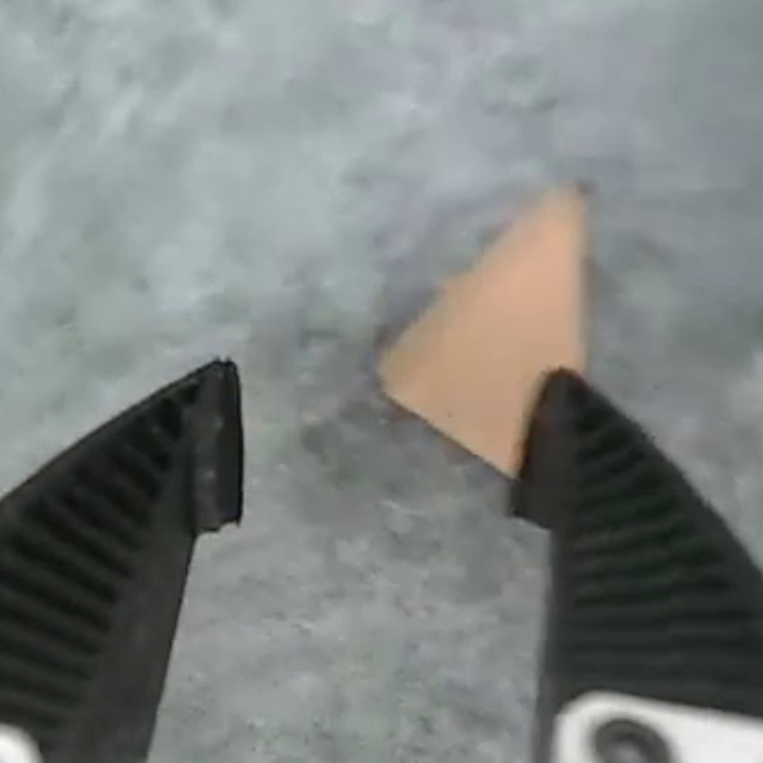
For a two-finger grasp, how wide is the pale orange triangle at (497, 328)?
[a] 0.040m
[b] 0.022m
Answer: b
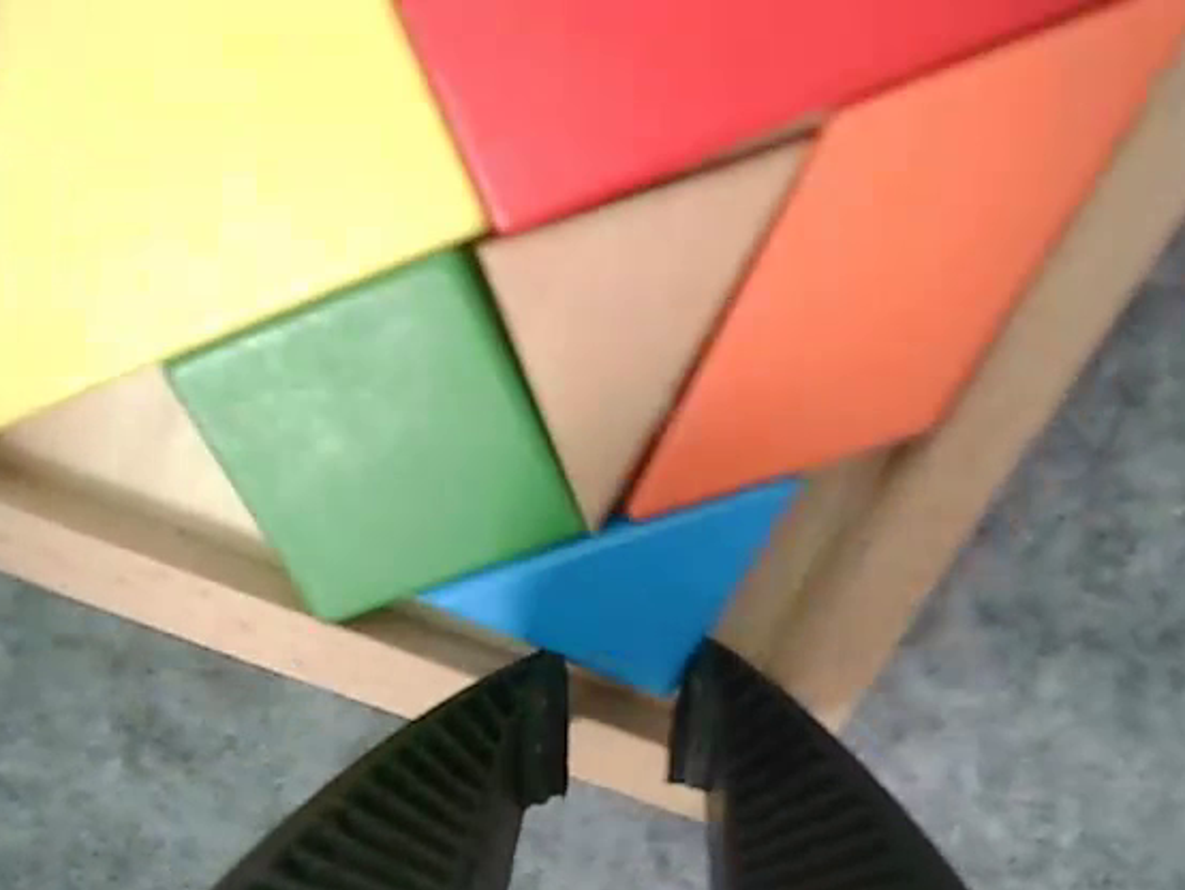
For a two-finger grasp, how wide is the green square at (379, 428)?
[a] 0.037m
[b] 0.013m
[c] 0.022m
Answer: a
